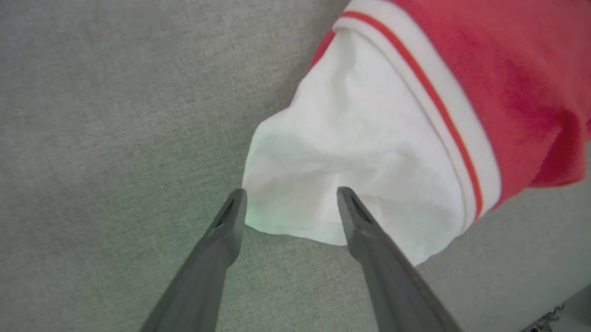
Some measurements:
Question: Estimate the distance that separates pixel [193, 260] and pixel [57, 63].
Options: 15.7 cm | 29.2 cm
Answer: 15.7 cm

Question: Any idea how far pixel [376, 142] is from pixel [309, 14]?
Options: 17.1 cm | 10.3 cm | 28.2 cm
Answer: 10.3 cm

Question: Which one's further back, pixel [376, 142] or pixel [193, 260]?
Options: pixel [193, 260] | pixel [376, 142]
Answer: pixel [376, 142]

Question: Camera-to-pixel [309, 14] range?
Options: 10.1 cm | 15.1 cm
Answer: 15.1 cm

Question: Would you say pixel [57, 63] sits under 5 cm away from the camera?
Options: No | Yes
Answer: No

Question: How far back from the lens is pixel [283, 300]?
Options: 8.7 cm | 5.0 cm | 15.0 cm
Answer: 15.0 cm

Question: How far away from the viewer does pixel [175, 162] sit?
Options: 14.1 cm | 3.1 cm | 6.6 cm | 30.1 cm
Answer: 14.1 cm

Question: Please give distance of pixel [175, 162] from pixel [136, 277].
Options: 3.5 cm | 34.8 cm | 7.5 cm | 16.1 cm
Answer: 7.5 cm

